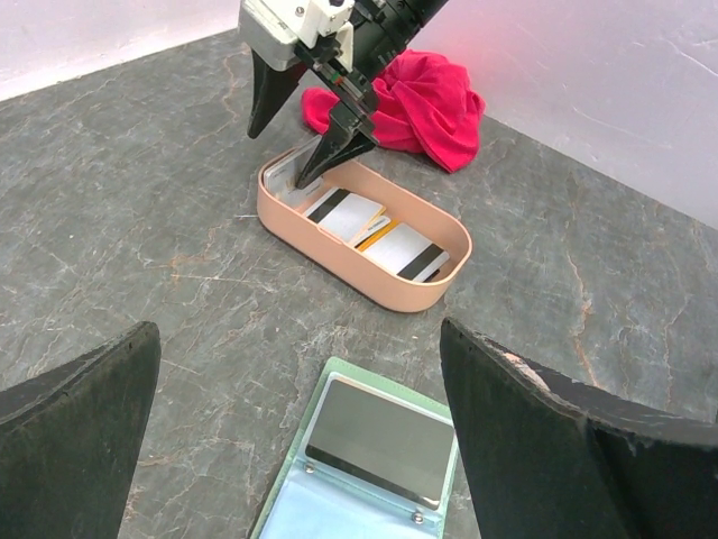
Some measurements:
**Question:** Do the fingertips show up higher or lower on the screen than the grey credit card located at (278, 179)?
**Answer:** lower

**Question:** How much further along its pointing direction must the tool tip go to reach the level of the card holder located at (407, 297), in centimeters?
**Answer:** 14.2

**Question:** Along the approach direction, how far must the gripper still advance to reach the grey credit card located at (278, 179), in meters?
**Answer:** 0.242

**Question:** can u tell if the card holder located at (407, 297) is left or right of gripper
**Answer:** right

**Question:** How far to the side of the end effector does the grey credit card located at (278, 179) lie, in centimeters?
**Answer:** 1.9 left

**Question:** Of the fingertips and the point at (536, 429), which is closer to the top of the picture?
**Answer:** the fingertips

